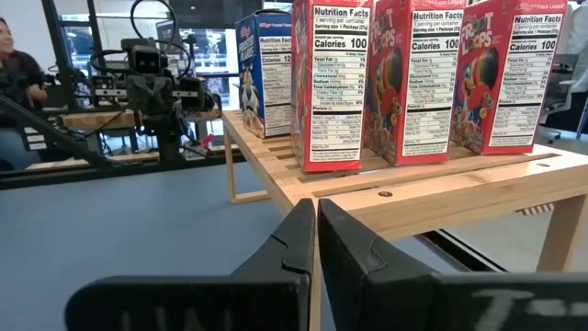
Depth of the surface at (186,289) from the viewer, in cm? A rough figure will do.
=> It's roughly 3 cm from the lens.
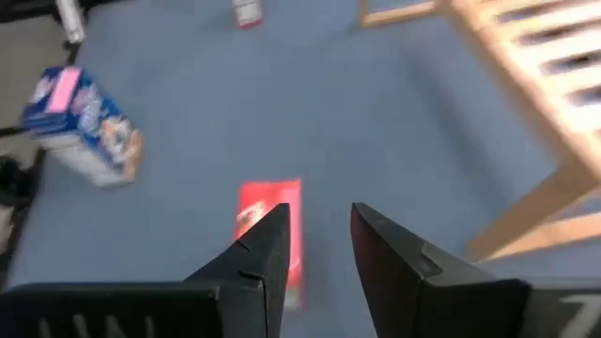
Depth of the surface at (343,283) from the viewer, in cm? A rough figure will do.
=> It's roughly 29 cm from the lens.
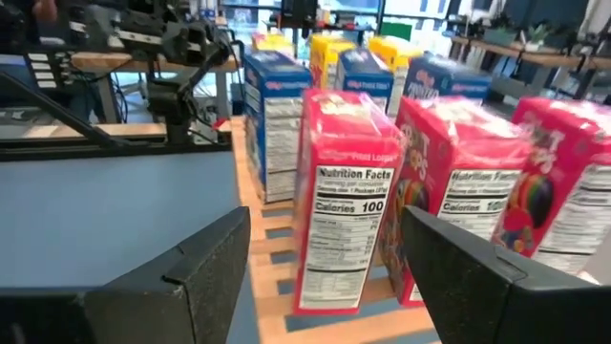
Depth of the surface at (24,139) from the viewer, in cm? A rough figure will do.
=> It's roughly 69 cm from the lens.
